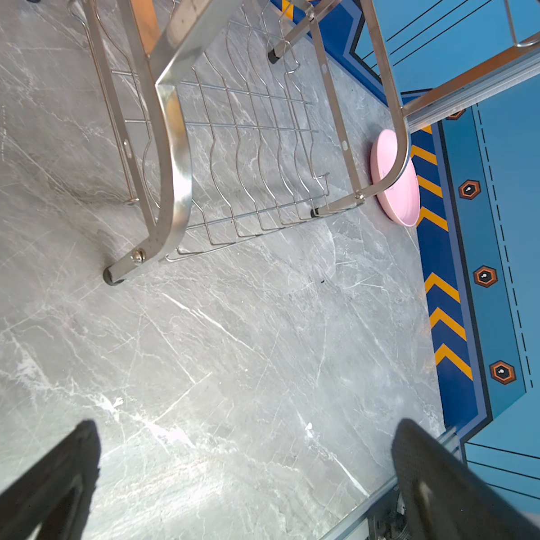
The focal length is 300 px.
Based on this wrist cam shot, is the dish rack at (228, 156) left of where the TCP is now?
yes
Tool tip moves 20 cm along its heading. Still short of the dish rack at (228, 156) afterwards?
yes
